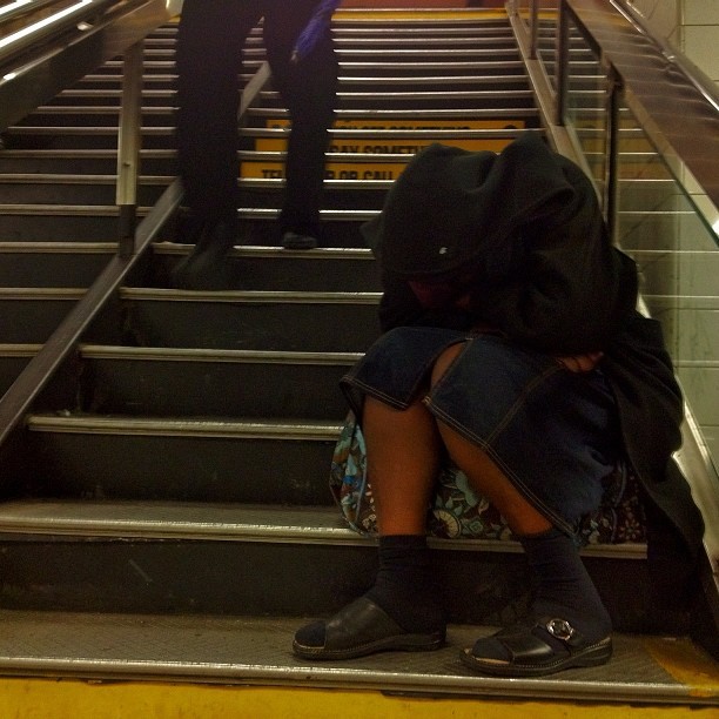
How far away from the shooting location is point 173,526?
4.97ft

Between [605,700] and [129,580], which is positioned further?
[129,580]

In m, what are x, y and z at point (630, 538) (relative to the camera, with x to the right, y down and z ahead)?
(0.44, 0.29, 1.42)

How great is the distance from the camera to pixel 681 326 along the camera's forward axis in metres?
1.71

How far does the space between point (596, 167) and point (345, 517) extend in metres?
1.25

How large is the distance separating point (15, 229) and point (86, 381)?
0.90m

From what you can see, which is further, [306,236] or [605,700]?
[306,236]

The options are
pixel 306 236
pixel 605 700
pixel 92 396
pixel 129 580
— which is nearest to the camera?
pixel 605 700

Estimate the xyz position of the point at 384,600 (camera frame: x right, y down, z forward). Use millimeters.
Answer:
(38, 362, 1306)

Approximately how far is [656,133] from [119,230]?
1.40 m

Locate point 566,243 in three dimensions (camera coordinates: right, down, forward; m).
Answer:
(0.32, -0.18, 1.34)

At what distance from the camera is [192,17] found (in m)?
2.30

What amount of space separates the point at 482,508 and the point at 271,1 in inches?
63.0

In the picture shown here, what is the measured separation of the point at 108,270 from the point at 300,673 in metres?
1.34

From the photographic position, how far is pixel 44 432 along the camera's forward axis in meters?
1.79

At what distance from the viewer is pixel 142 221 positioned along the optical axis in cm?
253

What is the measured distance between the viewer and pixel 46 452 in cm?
179

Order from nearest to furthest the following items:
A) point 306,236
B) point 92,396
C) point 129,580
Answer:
point 129,580, point 92,396, point 306,236

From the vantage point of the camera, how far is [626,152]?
1961mm

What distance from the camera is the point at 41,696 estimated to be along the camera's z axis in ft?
4.13

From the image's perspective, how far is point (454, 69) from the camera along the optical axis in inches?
163

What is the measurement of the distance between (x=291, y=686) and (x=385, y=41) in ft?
12.9

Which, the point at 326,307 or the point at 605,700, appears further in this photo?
the point at 326,307
